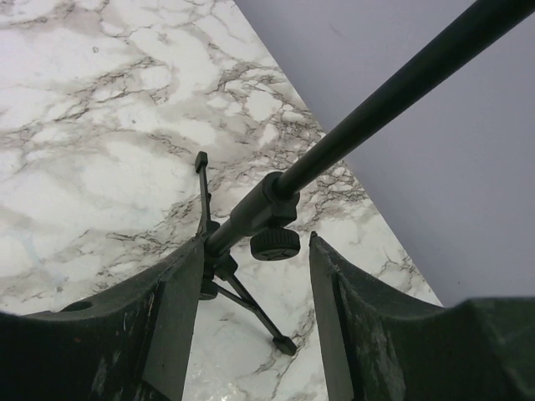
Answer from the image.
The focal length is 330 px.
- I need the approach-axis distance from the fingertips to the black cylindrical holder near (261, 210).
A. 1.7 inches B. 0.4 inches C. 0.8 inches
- B. 0.4 inches
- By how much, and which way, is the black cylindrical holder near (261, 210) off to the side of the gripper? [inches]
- right: 0.1 inches
